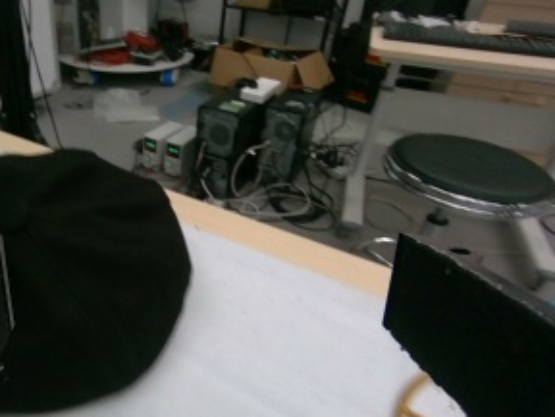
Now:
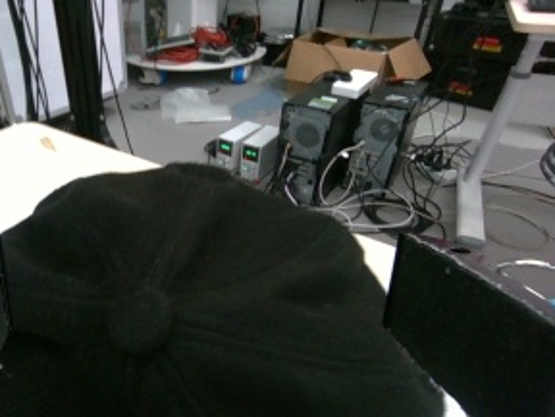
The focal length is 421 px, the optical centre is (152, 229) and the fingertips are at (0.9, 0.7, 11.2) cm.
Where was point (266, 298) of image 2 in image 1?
[83, 211]
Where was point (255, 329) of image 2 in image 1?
[74, 226]
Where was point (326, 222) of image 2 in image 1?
[145, 183]
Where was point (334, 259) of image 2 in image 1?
[138, 200]
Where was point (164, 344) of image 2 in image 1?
[25, 226]
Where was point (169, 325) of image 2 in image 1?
[27, 216]
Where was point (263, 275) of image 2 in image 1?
[87, 205]
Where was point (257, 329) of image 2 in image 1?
[75, 226]
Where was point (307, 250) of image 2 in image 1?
[122, 196]
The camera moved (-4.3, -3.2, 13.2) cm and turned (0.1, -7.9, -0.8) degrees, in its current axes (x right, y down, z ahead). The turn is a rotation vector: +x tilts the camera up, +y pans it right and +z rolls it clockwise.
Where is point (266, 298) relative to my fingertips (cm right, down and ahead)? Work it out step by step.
Same point in image 1: (83, 211)
Lens distortion: small
Without the rotation = (83, 211) rotated by (-0.1, 7.9, 0.8) degrees = (142, 211)
Shift in x = 142 - 266 = -124 px
Pixels from centre = 142 - 152 = -10 px
Depth = (focal length * move right - pixels from centre * move ahead) / shift = (421 * (-4.3) - (-10) * 13.2) / (-124) = (-1810.3 - (-132)) / (-124) = -1678.3 / (-124) = 13.5 cm
Right of the camera = (x - centre x) * depth / focal length = (266 - 152) * 13.5 / 421 = 3.7 cm
Down from the camera = (y - centre y) * depth / focal length = (298 - 229) * 13.5 / 421 = 2.2 cm
From the fingertips = (right, down, depth) - fingertips = (3.7, 2.2, 13.5) - (0.9, 0.7, 11.2) = (2.8, 1.5, 2.3) cm
Between the fingers? no
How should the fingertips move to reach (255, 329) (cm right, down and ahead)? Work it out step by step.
Same point in image 1: (74, 226)
Lens distortion: small
Without the rotation = (74, 226) rotated by (-0.1, 7.9, 0.8) degrees = (133, 226)
Shift in x = 133 - 255 = -122 px
Pixels from centre = 133 - 152 = -19 px
Depth = (focal length * move right - pixels from centre * move ahead) / shift = (421 * (-4.3) - (-19) * 13.2) / (-122) = (-1810.3 - (-250.8)) / (-122) = -1559.5 / (-122) = 12.8 cm
Right of the camera = (x - centre x) * depth / focal length = (255 - 152) * 12.8 / 421 = 3.1 cm
Down from the camera = (y - centre y) * depth / focal length = (329 - 229) * 12.8 / 421 = 3.0 cm
From the fingertips = (right, down, depth) - fingertips = (3.1, 3.0, 12.8) - (0.9, 0.7, 11.2) = (2.2, 2.3, 1.6) cm
Between the fingers? no
